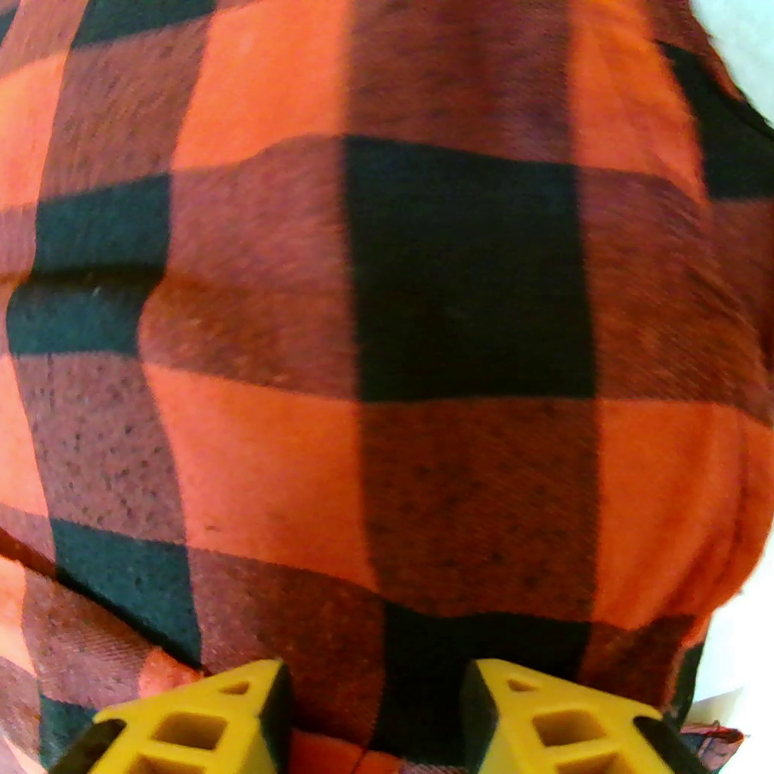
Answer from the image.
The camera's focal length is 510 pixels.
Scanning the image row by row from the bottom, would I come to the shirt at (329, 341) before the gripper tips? No
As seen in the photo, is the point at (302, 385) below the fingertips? No
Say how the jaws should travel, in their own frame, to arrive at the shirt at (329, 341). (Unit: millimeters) Left: 7 mm, up: 55 mm, forward: 24 mm
